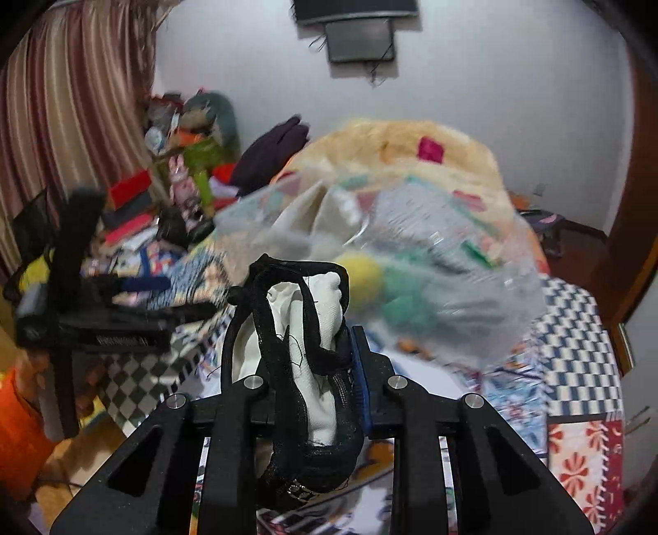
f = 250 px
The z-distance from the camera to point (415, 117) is 49.9 inches.
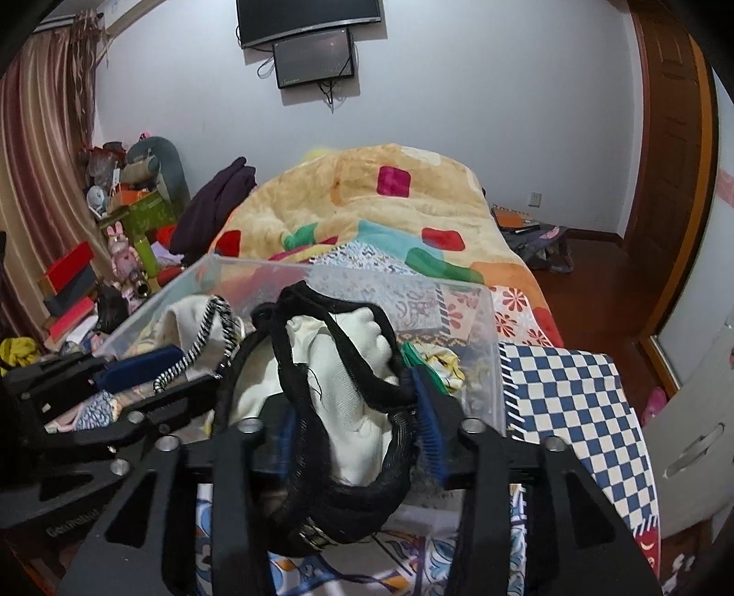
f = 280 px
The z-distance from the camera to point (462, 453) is 2.7 inches.
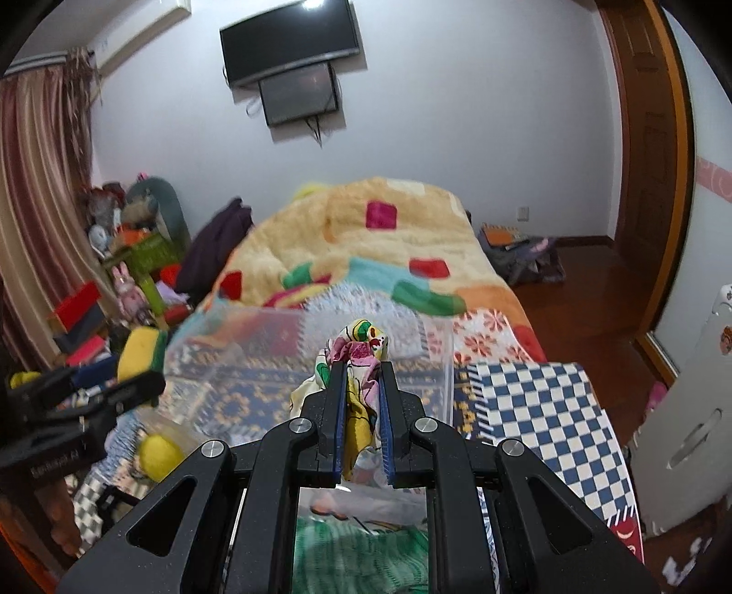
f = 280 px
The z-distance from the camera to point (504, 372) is 10.2 inches.
